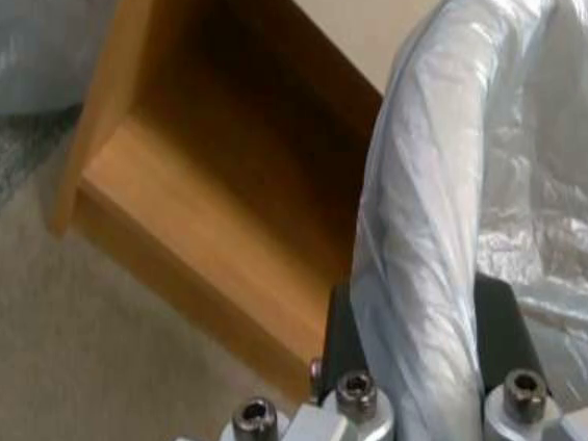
<question>Which one is closer to the lens, the point at (x=453, y=6) or the point at (x=271, y=88), in this image?</question>
<answer>the point at (x=453, y=6)</answer>
<question>The point at (x=173, y=363) is how far from the camera in m?</question>
<answer>Somewhere near 0.469 meters.</answer>
<question>How long would a straight line from the point at (x=322, y=93) to the point at (x=262, y=204) be in m?</question>
<answer>Looks like 0.187 meters.</answer>
<question>How far from the point at (x=453, y=6) is the point at (x=173, y=363) in m?</question>
<answer>About 0.409 meters, straight-line.</answer>
<question>Does the point at (x=490, y=68) lie farther from the camera than the point at (x=262, y=204)? Return a boolean.</question>
<answer>false</answer>
